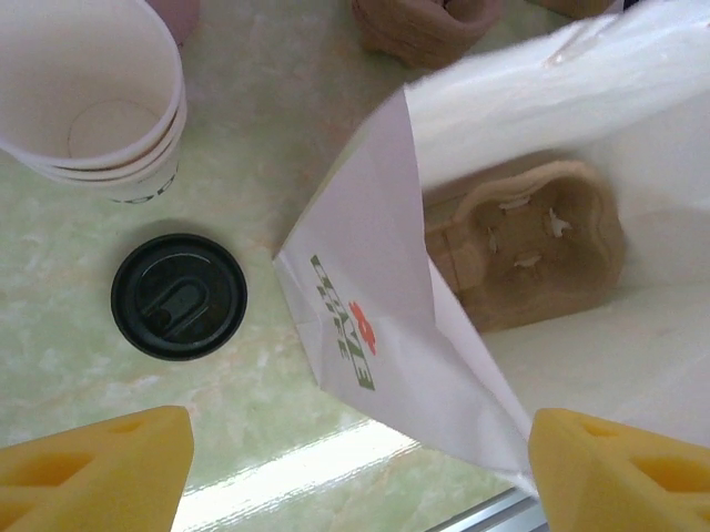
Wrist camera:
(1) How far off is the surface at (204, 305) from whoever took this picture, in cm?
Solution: 29.9 centimetres
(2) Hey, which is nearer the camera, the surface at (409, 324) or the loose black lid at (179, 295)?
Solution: the surface at (409, 324)
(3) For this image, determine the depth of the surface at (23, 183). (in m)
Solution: 0.296 metres
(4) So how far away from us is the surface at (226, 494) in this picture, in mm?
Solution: 321 millimetres
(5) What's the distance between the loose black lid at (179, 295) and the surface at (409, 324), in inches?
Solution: 8.1 inches
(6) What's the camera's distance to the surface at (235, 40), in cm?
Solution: 34.8 centimetres
